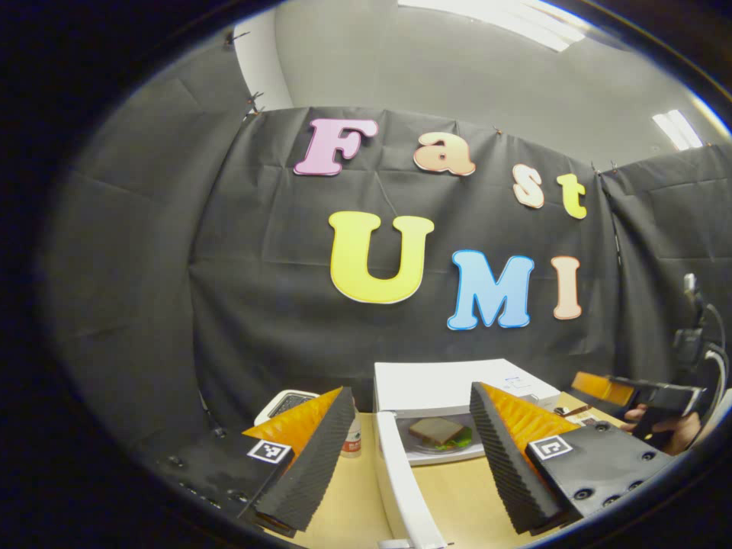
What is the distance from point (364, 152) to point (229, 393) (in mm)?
1161

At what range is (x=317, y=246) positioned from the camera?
2.555ft

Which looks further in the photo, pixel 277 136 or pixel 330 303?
pixel 277 136

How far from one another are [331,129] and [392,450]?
118.1 centimetres

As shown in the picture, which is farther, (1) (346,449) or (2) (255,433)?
(1) (346,449)

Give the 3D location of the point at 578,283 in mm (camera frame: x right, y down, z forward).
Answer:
(947, 41, 790)

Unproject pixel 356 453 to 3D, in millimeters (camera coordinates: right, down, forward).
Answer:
(-55, 526, 475)

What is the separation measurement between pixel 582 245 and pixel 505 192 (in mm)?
506

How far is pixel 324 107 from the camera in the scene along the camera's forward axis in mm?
891

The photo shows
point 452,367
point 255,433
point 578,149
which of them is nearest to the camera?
point 255,433

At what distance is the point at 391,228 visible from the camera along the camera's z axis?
0.814 meters

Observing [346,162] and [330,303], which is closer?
[330,303]

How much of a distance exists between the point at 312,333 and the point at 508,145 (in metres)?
1.278

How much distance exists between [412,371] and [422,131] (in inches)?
41.62

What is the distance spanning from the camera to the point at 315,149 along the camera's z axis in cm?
84.9

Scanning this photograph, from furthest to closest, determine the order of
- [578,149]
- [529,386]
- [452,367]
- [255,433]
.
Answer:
[578,149] > [452,367] > [529,386] > [255,433]

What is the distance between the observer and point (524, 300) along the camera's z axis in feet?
2.580

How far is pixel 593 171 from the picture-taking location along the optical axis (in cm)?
86.9

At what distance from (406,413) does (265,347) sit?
0.525 m

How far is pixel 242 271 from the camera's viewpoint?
2.424ft

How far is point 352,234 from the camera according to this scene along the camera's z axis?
31.10 inches

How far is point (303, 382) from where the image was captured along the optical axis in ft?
2.394

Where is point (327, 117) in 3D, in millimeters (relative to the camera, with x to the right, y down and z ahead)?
(-215, -801, 880)
